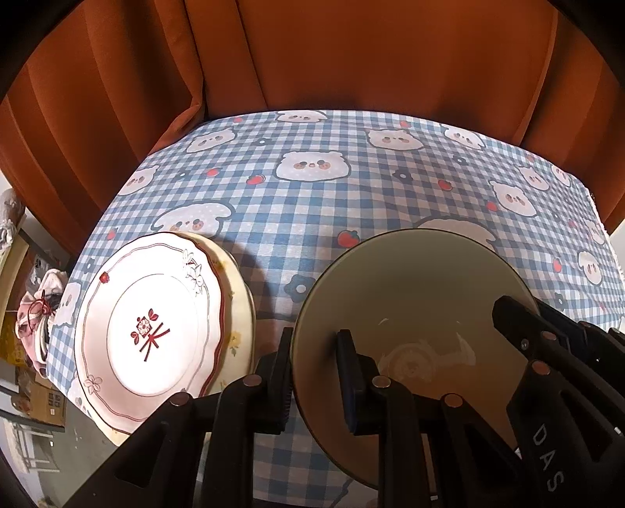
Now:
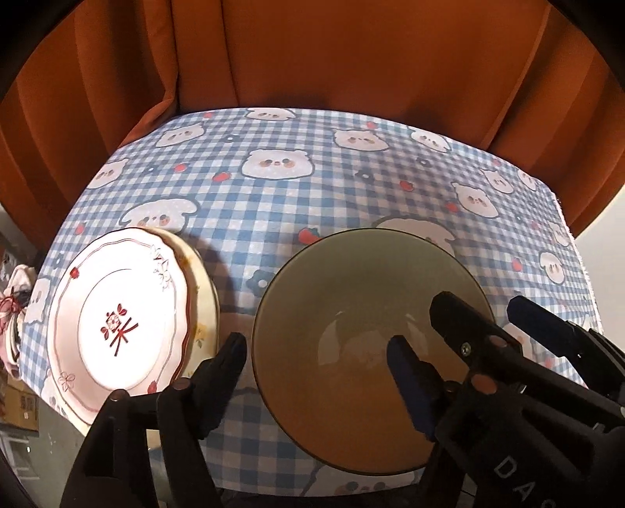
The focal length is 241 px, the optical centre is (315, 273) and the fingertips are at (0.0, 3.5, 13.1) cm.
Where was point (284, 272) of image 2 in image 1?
[327, 275]
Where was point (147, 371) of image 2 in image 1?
[178, 377]
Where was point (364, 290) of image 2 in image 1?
[410, 293]
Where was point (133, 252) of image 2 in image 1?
[165, 256]
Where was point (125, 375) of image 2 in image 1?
[154, 381]
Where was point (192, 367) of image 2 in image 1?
[225, 375]
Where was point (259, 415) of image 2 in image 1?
[293, 425]
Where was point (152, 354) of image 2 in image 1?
[184, 360]
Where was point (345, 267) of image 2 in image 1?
[391, 269]
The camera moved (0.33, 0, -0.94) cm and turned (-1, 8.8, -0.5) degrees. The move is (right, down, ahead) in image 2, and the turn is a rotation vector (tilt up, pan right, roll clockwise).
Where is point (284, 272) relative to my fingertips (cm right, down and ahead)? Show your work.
Match in image 1: (327, 275)
Lens distortion: small
With the camera's turn undone = (327, 275) rotated by (1, -8.8, 0.5) degrees = (290, 271)
Parallax in x = 290 - 284 = 6 px, too small to triangulate
Estimated depth ~ 12.1 cm
Right of the camera = (x - centre x) * depth / focal length = (284 - 315) * 12.1 / 241 = -1.6 cm
Down from the camera = (y - centre y) * depth / focal length = (272 - 273) * 12.1 / 241 = -0.1 cm
From the fingertips = (right, down, depth) - fingertips = (-1.6, -0.1, 12.1) - (0.0, 3.5, 13.1) = (-1.6, -3.6, -1.0) cm
Between the fingers? no
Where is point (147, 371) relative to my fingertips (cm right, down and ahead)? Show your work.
Match in image 1: (178, 377)
Lens distortion: too large to triangulate
Estimated depth ~ 14.4 cm
Right of the camera ~ -13.1 cm
Down from the camera ~ 7.6 cm
From the fingertips = (right, down, depth) - fingertips = (-13.1, 7.6, 14.4) - (0.0, 3.5, 13.1) = (-13.1, 4.1, 1.3) cm
Between the fingers? no
